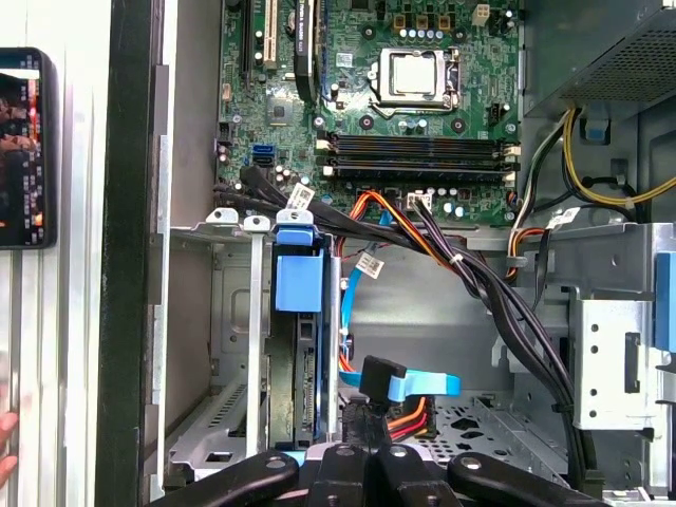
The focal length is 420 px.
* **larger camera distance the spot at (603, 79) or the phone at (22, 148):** phone at (22, 148)
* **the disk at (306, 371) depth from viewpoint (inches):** 7.9
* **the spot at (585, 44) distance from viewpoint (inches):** 10.4
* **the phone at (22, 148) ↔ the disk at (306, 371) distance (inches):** 12.4
